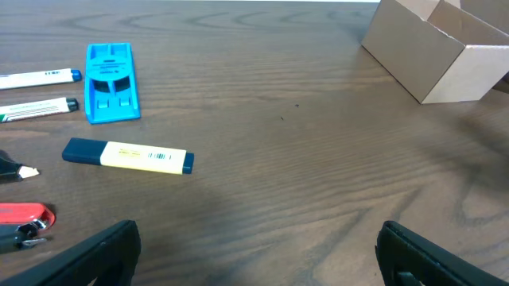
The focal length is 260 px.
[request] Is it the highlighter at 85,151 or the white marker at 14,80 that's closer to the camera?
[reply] The highlighter.
